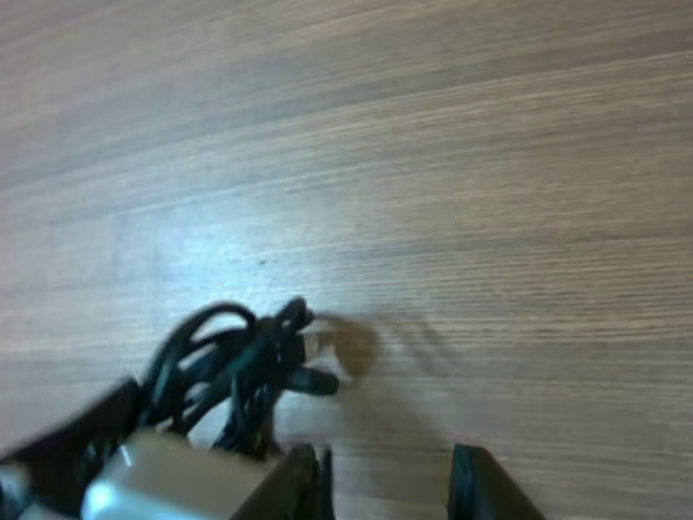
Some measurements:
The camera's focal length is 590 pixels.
[INFO] viewer distance to the spot at (x=26, y=38): 527 mm
[INFO] viewer distance to the spot at (x=98, y=352): 416 mm
[INFO] viewer distance to the spot at (x=614, y=371): 277 mm
[INFO] viewer distance to the spot at (x=157, y=280): 408 mm
[INFO] viewer distance to the spot at (x=491, y=141): 328 mm
[INFO] viewer distance to the spot at (x=27, y=333): 449 mm
